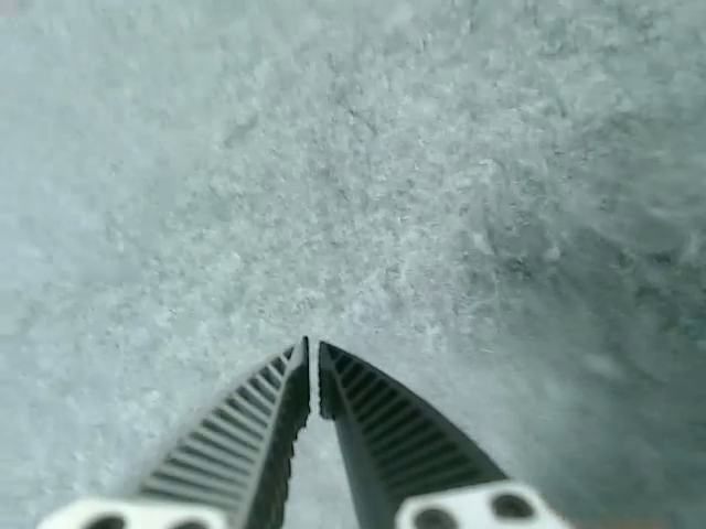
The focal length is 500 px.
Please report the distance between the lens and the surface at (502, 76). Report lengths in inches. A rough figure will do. 9
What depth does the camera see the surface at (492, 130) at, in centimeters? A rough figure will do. 24
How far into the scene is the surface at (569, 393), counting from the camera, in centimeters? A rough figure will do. 20
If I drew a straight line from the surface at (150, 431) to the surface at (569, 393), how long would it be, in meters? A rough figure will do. 0.22
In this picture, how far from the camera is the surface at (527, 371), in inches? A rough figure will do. 8
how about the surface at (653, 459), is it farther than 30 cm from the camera no
